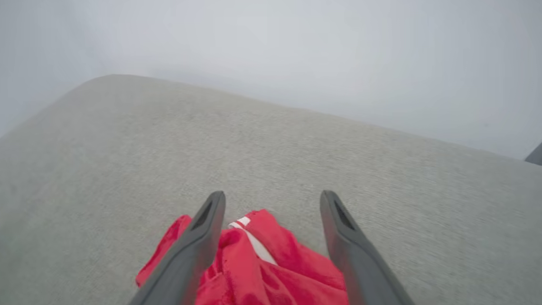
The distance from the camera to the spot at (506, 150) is 44.4 centimeters.
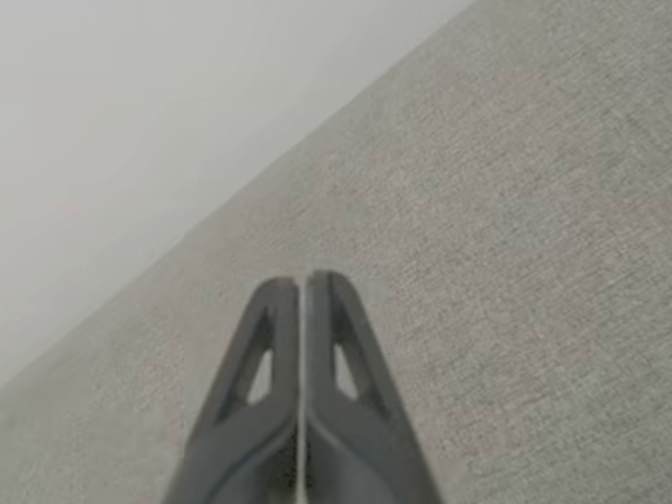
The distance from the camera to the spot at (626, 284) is 22.7 centimeters.
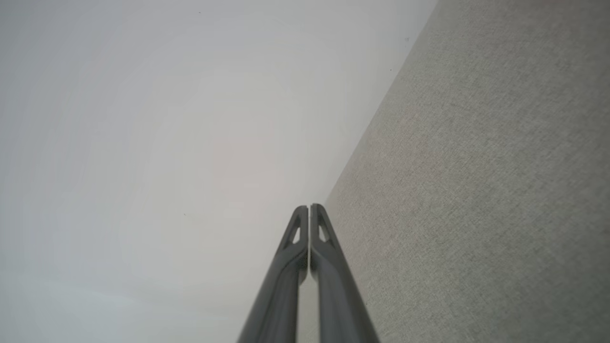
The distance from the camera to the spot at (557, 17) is 14.4 centimeters.
